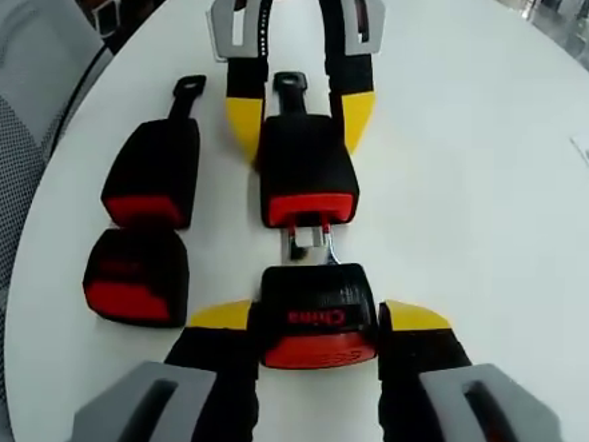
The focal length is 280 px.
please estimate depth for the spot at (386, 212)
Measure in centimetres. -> 17.0 centimetres or so.
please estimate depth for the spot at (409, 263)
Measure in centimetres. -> 15.3 centimetres or so.
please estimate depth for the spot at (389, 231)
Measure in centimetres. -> 16.4 centimetres or so.
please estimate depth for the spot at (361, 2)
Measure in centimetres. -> 12.1 centimetres or so.
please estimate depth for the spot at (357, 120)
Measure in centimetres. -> 16.4 centimetres or so.
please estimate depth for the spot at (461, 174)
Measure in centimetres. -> 19.2 centimetres or so.
